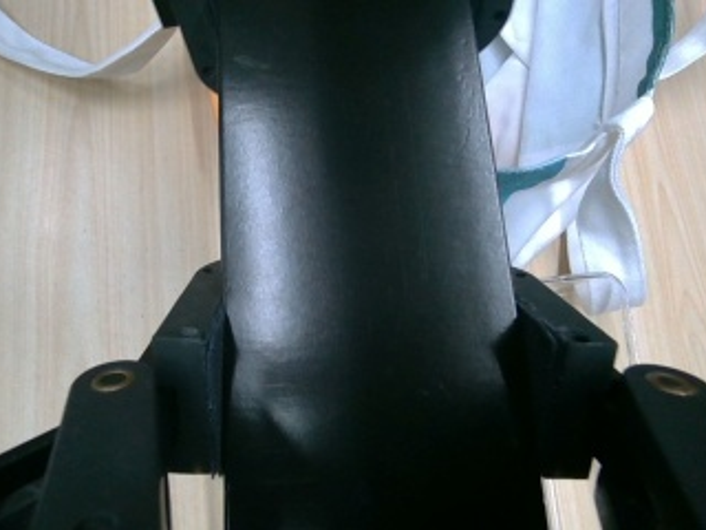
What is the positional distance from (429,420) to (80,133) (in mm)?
258

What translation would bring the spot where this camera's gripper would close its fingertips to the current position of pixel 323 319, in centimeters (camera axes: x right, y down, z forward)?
(-0.5, 0.3, -3.2)

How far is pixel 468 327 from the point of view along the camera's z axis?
8.2cm

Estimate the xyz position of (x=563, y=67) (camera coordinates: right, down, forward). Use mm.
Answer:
(111, -105, 261)

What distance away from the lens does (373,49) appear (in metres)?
0.092

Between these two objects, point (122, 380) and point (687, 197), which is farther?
point (687, 197)

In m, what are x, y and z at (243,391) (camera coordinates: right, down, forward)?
(-0.018, 0.021, 0.078)

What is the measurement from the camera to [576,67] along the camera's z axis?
0.838ft

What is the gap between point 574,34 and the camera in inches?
10.37

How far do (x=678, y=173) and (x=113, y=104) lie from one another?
1.201ft

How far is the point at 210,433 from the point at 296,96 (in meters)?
0.061

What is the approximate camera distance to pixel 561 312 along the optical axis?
8.2 centimetres

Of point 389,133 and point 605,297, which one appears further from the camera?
point 605,297

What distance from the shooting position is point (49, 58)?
9.97 inches

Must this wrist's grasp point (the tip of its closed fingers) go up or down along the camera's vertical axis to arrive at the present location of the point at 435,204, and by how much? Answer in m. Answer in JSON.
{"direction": "up", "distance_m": 0.017}

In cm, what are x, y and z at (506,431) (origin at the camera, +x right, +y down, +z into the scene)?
(2.5, 2.7, 7.9)

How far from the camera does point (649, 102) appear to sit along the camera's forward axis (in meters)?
0.196

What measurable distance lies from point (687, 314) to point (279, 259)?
0.332 meters

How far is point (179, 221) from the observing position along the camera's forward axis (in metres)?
0.258

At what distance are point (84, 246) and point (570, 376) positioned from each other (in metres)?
0.246

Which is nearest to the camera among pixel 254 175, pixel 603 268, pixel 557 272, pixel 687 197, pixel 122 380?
pixel 122 380

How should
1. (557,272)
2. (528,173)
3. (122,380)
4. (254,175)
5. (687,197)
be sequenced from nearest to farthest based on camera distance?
(122,380) → (254,175) → (528,173) → (557,272) → (687,197)

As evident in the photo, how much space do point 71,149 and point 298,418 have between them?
243 millimetres

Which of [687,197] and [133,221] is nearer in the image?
[133,221]

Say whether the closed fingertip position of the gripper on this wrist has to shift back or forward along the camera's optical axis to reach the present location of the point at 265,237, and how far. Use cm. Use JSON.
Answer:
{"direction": "back", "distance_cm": 3.0}

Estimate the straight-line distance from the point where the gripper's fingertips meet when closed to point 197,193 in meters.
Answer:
0.180

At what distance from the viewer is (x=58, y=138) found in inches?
9.85
